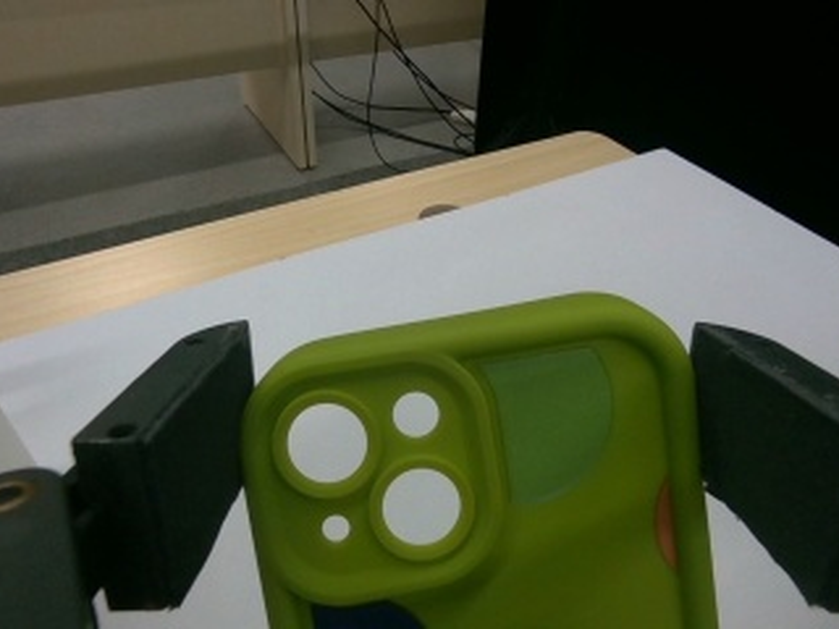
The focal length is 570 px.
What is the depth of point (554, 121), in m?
1.417
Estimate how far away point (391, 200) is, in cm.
50.8
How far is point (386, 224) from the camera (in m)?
0.481
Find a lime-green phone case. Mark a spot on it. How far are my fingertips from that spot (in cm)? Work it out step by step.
Where the fingertips would meet: pixel (469, 352), depth ≈ 11.4 cm
Lime-green phone case: pixel (473, 488), depth ≈ 8.8 cm
Forward = object depth - fingertip depth = 8.8 - 11.4 = -2.6 cm
Right of the fingertips ≈ -0.1 cm
Down from the fingertips ≈ 1.9 cm
Straight-line distance = √(forward² + right² + down²) = √((-2.6)² + (-0.1)² + 1.9²) = 3.2 cm
